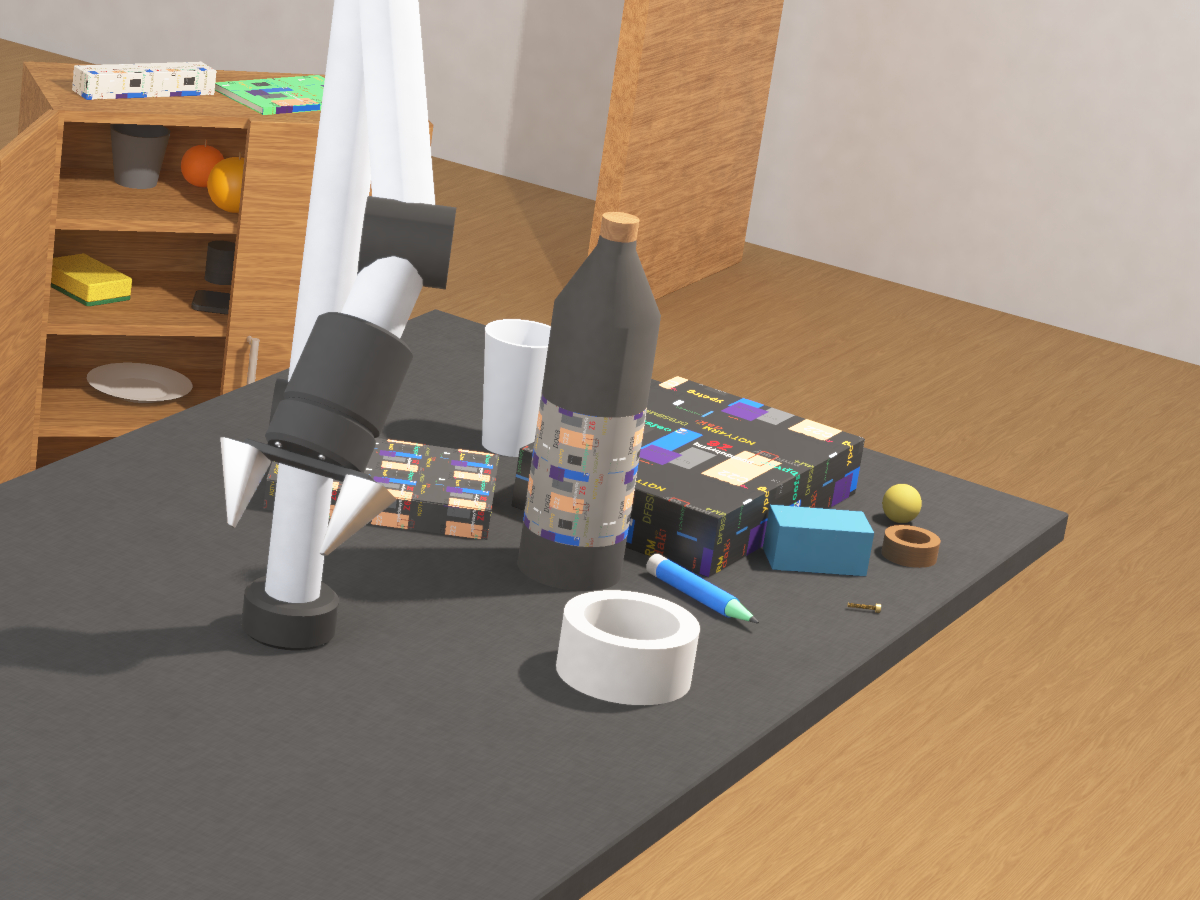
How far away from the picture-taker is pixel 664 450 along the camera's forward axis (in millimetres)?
2840

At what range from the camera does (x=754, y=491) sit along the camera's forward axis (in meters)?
2.78

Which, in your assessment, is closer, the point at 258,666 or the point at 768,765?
the point at 258,666

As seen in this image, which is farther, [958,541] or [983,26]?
[983,26]

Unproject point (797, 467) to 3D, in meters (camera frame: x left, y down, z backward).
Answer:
(-0.175, 0.015, -2.847)

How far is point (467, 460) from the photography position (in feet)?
9.29

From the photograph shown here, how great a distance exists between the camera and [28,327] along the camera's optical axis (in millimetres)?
4214

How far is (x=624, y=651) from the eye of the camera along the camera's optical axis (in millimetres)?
2461

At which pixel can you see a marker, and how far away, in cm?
[697, 588], 267.2 cm

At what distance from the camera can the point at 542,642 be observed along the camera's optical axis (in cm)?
256.1

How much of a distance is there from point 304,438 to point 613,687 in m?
0.46

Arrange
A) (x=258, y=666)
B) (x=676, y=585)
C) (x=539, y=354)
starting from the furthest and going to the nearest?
(x=539, y=354)
(x=676, y=585)
(x=258, y=666)

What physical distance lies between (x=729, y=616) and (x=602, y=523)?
130mm

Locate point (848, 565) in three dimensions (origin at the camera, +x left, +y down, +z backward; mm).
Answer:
(-214, 100, -2775)

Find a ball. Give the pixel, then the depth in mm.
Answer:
(901, 503), 2889 mm

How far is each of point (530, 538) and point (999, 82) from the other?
12.552ft

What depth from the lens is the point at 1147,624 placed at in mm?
5039

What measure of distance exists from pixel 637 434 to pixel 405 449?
281 mm

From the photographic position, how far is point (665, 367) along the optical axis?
5.85 metres
